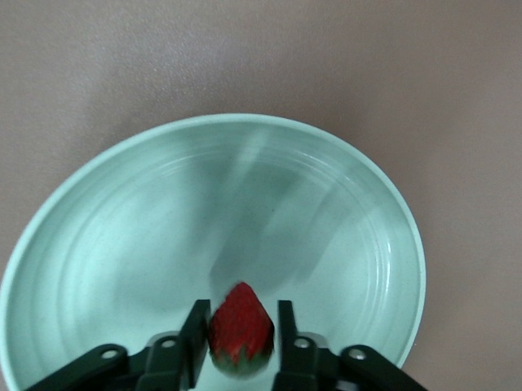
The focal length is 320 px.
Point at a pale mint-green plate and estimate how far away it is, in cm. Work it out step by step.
Position in the image: (245, 187)
Opposite edges: (13, 252), (422, 252)
Apparent span = 422 - 13 = 409 px
Physical span ≈ 18.3 cm
Depth = focal length · physical span / apparent span = 320 · 18.3 / 409 = 14.3 cm
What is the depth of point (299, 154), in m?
0.149
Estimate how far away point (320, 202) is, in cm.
16.4
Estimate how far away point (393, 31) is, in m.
0.157
